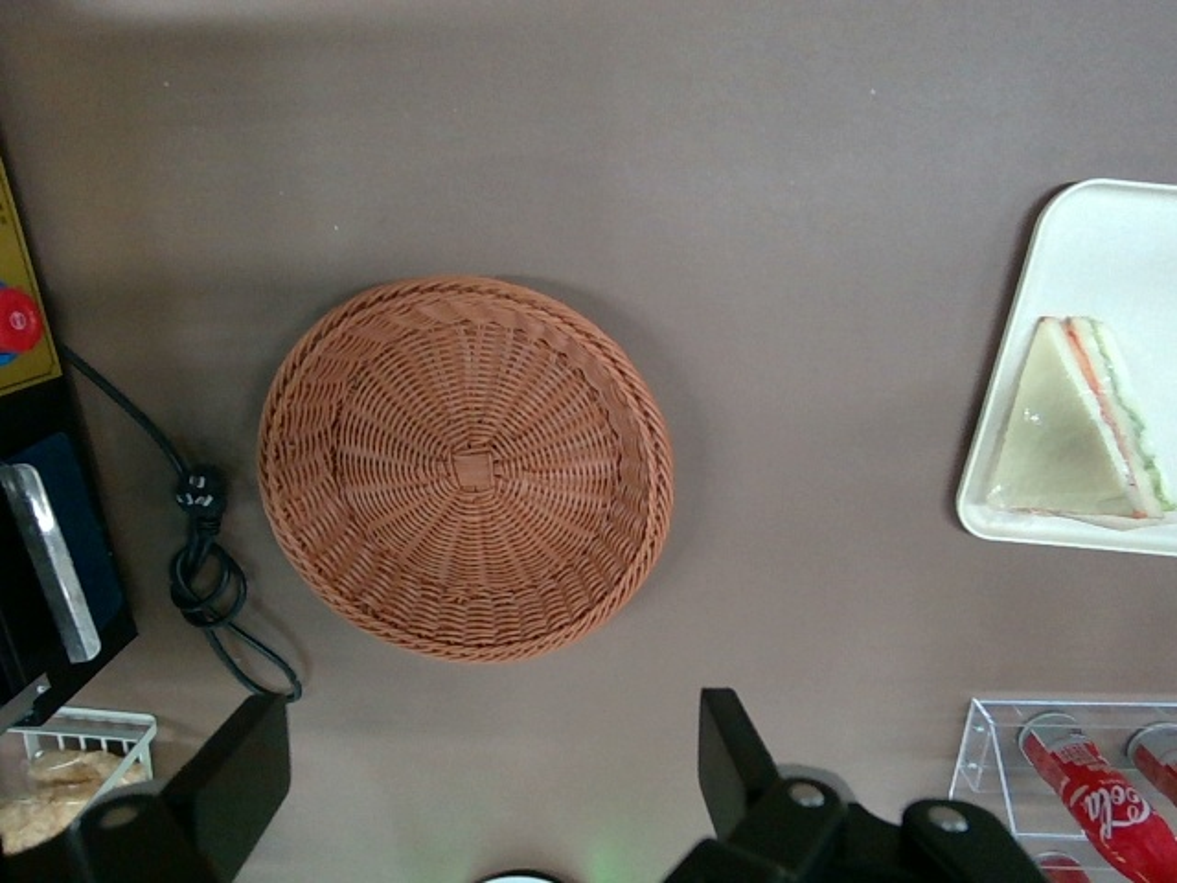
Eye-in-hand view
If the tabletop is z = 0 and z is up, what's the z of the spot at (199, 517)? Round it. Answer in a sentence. Its height is 0.02 m.
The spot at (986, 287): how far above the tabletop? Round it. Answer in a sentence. Its height is 0.00 m.
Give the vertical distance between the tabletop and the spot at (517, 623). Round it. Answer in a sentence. Its height is 0.04 m.
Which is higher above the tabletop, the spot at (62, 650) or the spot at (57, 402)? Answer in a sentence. It's the spot at (62, 650).
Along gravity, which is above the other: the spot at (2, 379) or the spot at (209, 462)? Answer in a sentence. It's the spot at (2, 379).
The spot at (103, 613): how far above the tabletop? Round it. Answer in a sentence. It's 0.05 m up.
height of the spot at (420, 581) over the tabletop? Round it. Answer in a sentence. Its height is 0.02 m.
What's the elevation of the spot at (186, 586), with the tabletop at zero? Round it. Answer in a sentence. Its height is 0.02 m.
